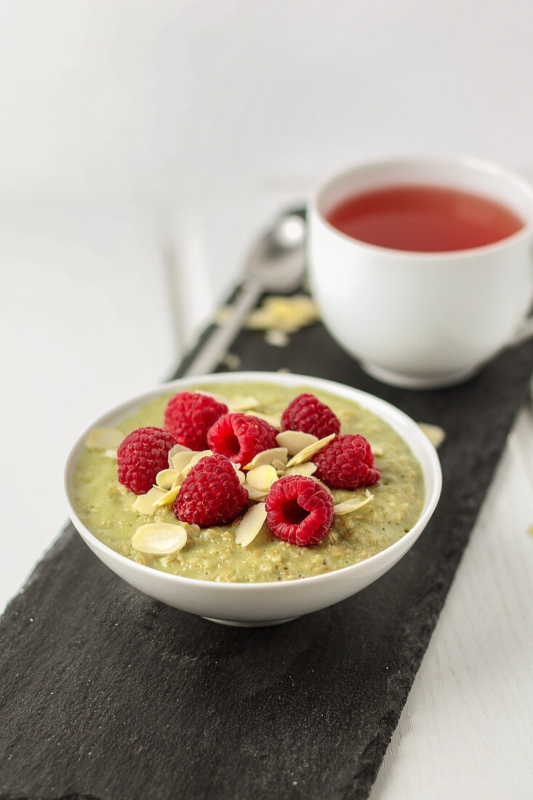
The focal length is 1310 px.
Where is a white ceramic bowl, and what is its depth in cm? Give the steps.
Location: (270, 593)
Edges: (103, 561), (439, 484)
Size in the image = √((439 − 103)² + (561 − 484)²) = 345 px
Real size ≈ 11.0 cm
Depth = focal length × real size ÷ size in the image = 1310 × 11.0 ÷ 345 = 41.8 cm
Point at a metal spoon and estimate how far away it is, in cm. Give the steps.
Location: (259, 279)
Edges: (197, 374), (304, 212)
Size in the image = √((304 − 197)² + (374 − 212)²) = 194 px
Real size ≈ 9.9 cm
Depth = focal length × real size ÷ size in the image = 1310 × 9.9 ÷ 194 = 66.9 cm
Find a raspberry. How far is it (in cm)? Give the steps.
Location: (211, 494)
Edges: (185, 521), (233, 467)
Size in the image = √((233 − 185)² + (521 − 467)²) = 72 px
Real size ≈ 2.4 cm
Depth = focal length × real size ÷ size in the image = 1310 × 2.4 ÷ 72 = 43.7 cm
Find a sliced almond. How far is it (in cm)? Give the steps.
Location: (159, 538)
Edges: (131, 541), (186, 536)
Size in the image = √((186 − 131)² + (541 − 536)²) = 55 px
Real size ≈ 1.8 cm
Depth = focal length × real size ÷ size in the image = 1310 × 1.8 ÷ 55 = 42.9 cm
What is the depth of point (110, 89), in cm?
84.6
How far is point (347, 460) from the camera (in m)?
0.44
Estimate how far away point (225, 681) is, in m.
0.43
